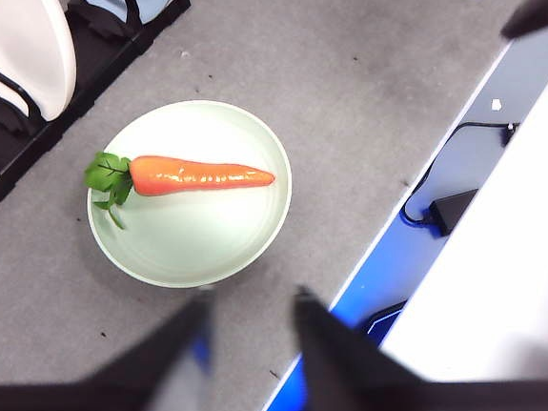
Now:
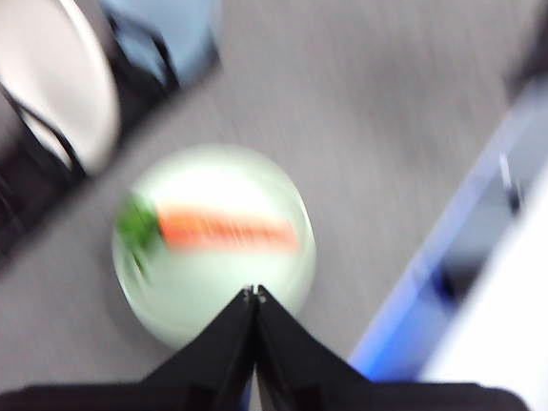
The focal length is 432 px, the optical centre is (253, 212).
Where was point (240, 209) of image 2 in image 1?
[217, 155]
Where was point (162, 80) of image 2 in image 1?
[125, 21]
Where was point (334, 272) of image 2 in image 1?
[318, 214]
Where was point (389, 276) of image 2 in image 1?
[374, 214]
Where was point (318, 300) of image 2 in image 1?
[302, 244]
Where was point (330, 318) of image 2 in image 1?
[315, 260]
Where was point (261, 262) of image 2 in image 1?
[242, 209]
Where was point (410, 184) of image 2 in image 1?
[394, 118]
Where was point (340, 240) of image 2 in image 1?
[323, 182]
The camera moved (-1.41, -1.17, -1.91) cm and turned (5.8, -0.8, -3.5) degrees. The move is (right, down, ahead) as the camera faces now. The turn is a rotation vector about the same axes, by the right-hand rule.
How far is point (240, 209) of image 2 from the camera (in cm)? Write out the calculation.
Same point in image 1: (217, 155)
Lens distortion: small
With the camera's turn undone = (217, 155) rotated by (-5.8, 0.8, 3.5) degrees = (226, 197)
Parallax in x = 226 - 240 = -14 px
Pixels from centre = 226 - 253 = -27 px
Depth = (focal length · move right - pixels from centre · move ahead) / parallax = (432 · (-1.41) - (-27) · (-1.91)) / (-14) = (-609.12 - 51.57) / (-14) = -660.69 / (-14) = 47.2 cm
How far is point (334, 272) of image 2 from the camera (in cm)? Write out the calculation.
Same point in image 1: (318, 214)
Lens distortion: small
With the camera's turn undone = (318, 214) rotated by (-5.8, 0.8, 3.5) degrees = (323, 262)
Parallax in x = 323 - 334 = -11 px
Pixels from centre = 323 - 253 = 70 px
Depth = (focal length · move right - pixels from centre · move ahead) / parallax = (432 · (-1.41) - 70 · (-1.91)) / (-11) = (-609.12 - (-133.7)) / (-11) = -475.42 / (-11) = 43.2 cm
